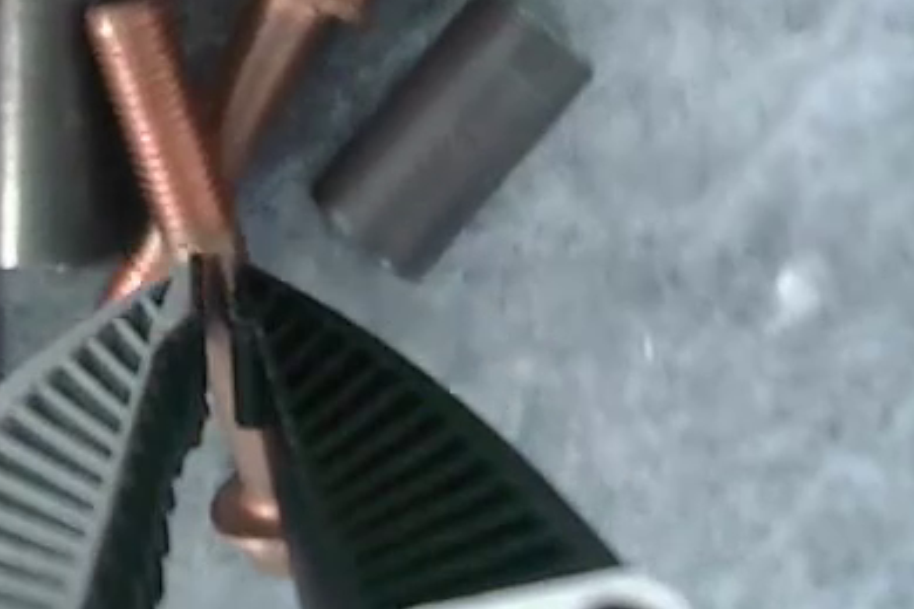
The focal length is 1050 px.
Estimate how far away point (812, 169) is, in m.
0.14
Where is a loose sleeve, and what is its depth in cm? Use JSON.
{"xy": [455, 137], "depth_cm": 14.0}
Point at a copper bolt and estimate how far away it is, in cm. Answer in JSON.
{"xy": [158, 111], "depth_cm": 13.3}
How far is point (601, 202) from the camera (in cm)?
14.6
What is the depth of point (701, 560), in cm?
14.9
